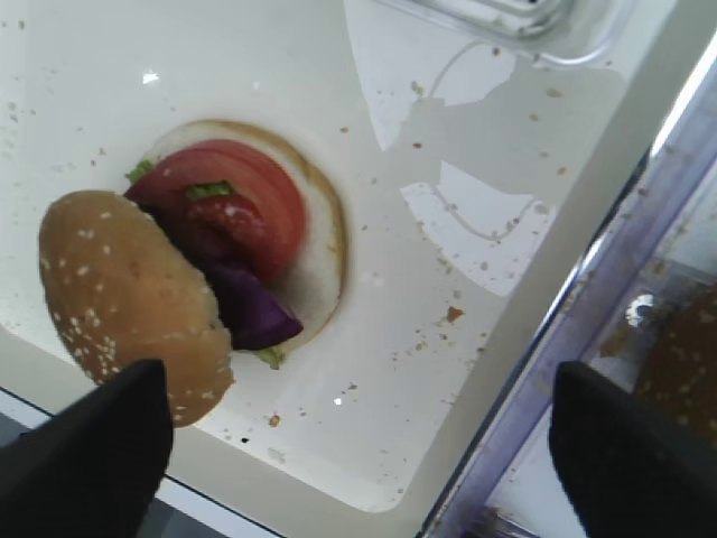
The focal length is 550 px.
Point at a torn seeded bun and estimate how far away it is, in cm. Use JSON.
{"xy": [128, 302], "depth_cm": 16.1}
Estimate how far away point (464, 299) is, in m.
0.207
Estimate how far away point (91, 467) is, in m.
0.089
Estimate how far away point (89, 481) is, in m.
0.088
